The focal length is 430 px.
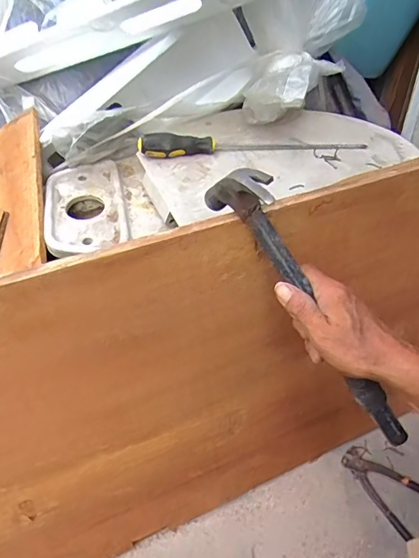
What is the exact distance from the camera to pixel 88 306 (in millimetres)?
407

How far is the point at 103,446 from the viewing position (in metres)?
0.504

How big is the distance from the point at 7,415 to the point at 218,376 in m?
0.235

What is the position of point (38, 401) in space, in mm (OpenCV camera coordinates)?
(-175, 125, 436)

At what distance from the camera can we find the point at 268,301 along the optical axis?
1.631ft

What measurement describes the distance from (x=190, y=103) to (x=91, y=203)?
0.770 feet

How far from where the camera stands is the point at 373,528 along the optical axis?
675 millimetres

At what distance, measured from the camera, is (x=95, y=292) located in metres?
0.403

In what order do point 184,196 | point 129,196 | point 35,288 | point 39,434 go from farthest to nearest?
point 129,196 > point 184,196 > point 39,434 > point 35,288

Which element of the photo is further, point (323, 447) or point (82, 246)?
point (323, 447)

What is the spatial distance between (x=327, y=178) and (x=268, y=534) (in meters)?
0.552

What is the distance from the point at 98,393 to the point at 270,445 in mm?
315

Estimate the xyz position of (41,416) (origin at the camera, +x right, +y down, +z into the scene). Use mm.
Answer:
(-175, 144, 447)

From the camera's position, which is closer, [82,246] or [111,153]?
[82,246]

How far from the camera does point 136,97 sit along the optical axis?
2.359ft

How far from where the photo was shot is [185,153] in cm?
61.7

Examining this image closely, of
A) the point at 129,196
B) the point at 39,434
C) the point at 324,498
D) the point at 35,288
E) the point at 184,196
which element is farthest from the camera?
the point at 324,498

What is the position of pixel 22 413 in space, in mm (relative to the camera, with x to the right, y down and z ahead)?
(-191, 137, 435)

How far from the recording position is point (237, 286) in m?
0.464

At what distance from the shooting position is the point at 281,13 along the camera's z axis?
0.614 meters

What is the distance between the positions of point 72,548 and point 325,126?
0.743 meters

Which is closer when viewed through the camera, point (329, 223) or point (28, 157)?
point (329, 223)

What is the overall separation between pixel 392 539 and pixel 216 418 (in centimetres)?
36.7
